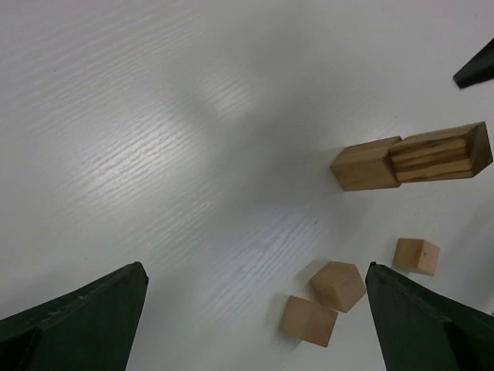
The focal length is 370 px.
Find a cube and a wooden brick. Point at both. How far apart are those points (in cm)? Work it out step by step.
Cube: at (338, 284), depth ≈ 29.7 cm
Wooden brick: at (363, 167), depth ≈ 29.9 cm
Gap across the image ≈ 9.6 cm
Depth gap = 29.9 − 29.7 = 0.2 cm
Straight-line distance = √(gap across the image² + depth gap²) = √(9.6² + 0.2²) = 9.6 cm
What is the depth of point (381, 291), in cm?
13.3
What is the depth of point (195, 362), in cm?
26.2
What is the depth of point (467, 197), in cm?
45.1
